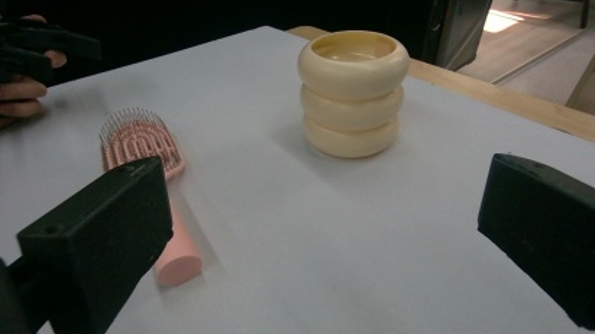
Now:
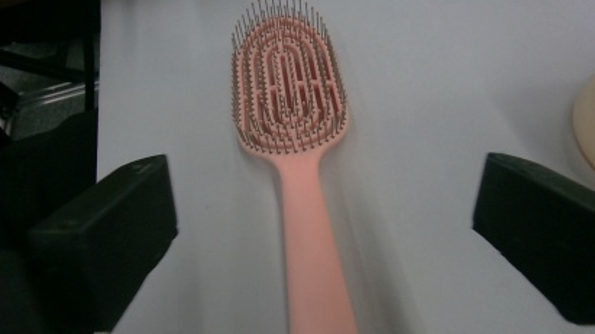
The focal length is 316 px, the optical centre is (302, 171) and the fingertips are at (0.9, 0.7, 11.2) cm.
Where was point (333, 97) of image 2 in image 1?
[173, 154]
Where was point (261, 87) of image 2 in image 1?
[124, 159]
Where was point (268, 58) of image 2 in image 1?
[127, 144]
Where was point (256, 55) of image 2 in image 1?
[119, 145]
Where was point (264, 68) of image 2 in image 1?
[125, 150]
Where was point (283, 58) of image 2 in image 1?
[137, 142]
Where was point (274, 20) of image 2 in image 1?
[128, 124]
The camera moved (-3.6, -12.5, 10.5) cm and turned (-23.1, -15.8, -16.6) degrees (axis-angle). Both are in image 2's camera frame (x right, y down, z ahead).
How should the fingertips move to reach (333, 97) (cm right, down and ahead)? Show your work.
Same point in image 1: (173, 154)
Lens distortion: small
With the camera's turn undone = (173, 154) rotated by (23.1, 15.8, 16.6) degrees = (286, -4)
Shift in y = -4 - 97 = -101 px
Pixels from centre = -4 - 171 = -175 px
Depth = (focal length * move down - pixels from centre * move ahead) / shift = (316 * (-12.5) - (-175) * 10.5) / (-101) = (-3950 - (-1837.5)) / (-101) = -2112.5 / (-101) = 20.9 cm
Right of the camera = (x - centre x) * depth / focal length = (333 - 302) * 20.9 / 316 = 2.1 cm
Down from the camera = (y - centre y) * depth / focal length = (97 - 171) * 20.9 / 316 = -4.9 cm
From the fingertips = (right, down, depth) - fingertips = (2.1, -4.9, 20.9) - (0.9, 0.7, 11.2) = (1.2, -5.6, 9.7) cm
Would the fingertips close on that exact spot? no
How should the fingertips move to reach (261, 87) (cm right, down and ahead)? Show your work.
Same point in image 1: (124, 159)
Lens distortion: small
With the camera's turn undone = (124, 159) rotated by (23.1, 15.8, 16.6) degrees = (240, -9)
Shift in y = -9 - 87 = -96 px
Pixels from centre = -9 - 171 = -180 px
Depth = (focal length * move down - pixels from centre * move ahead) / shift = (316 * (-12.5) - (-180) * 10.5) / (-96) = (-3950 - (-1890)) / (-96) = -2060 / (-96) = 21.5 cm
Right of the camera = (x - centre x) * depth / focal length = (261 - 302) * 21.5 / 316 = -2.8 cm
Down from the camera = (y - centre y) * depth / focal length = (87 - 171) * 21.5 / 316 = -5.7 cm
From the fingertips = (right, down, depth) - fingertips = (-2.8, -5.7, 21.5) - (0.9, 0.7, 11.2) = (-3.7, -6.4, 10.3) cm
Would the fingertips close on that exact spot? no
